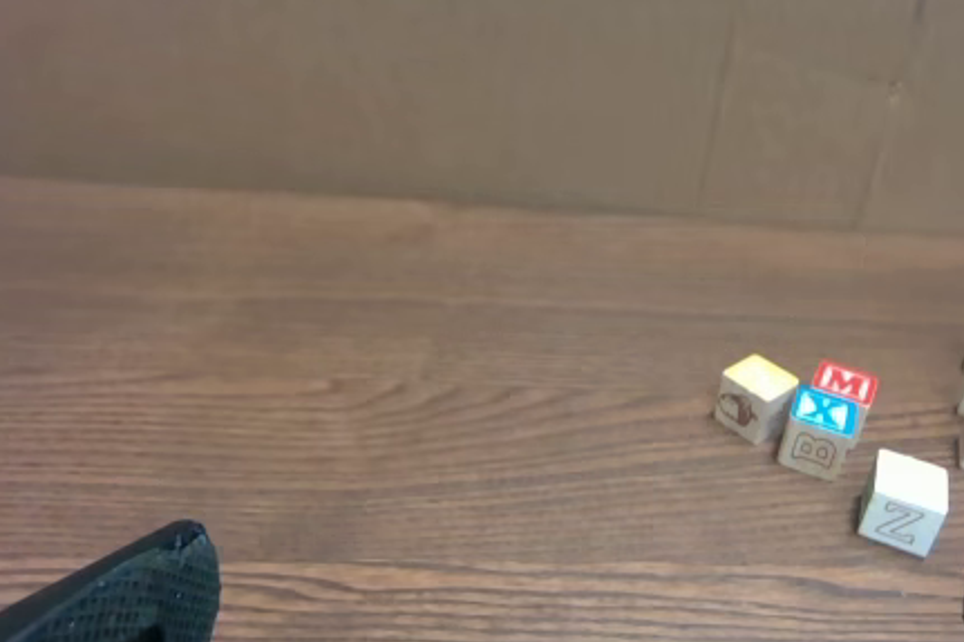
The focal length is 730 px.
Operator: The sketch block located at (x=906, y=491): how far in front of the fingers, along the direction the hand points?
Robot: Around 179mm forward.
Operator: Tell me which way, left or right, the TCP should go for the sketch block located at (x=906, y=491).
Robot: Right, I think.
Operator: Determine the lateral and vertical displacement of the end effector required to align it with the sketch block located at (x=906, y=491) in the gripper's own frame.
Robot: Go 142mm right and 140mm down.
